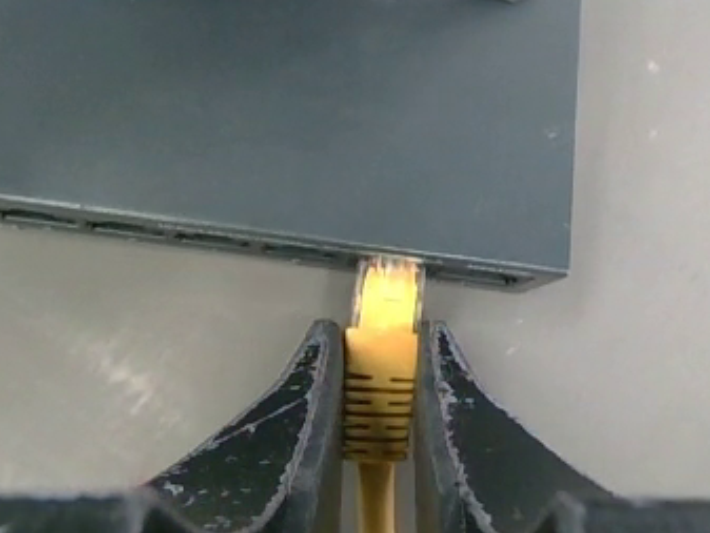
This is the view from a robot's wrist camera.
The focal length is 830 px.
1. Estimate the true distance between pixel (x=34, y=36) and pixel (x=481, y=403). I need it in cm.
They're about 8.9 cm apart.
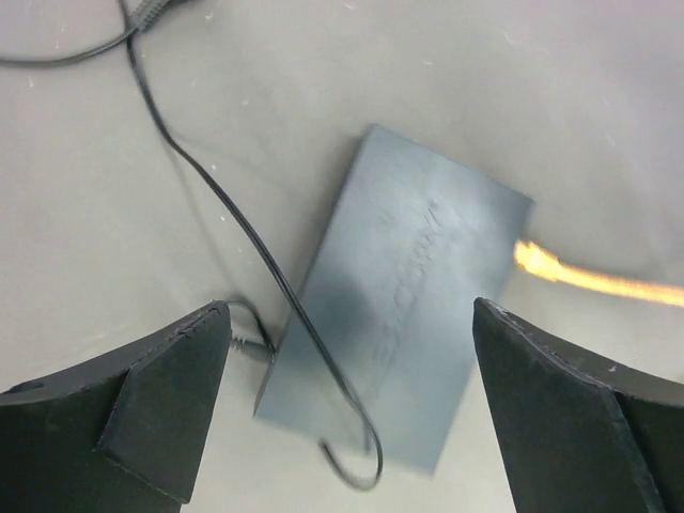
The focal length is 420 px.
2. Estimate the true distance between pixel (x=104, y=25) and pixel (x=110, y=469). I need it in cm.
They're about 22.5 cm apart.
